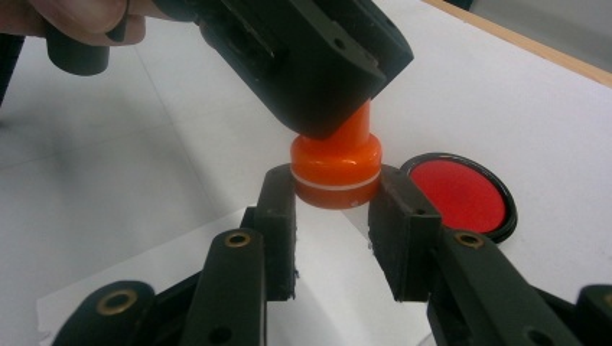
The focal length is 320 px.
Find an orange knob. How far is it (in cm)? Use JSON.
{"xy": [337, 162], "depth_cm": 7.1}
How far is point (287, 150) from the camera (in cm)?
21.6
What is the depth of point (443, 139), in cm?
23.7
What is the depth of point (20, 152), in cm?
19.8
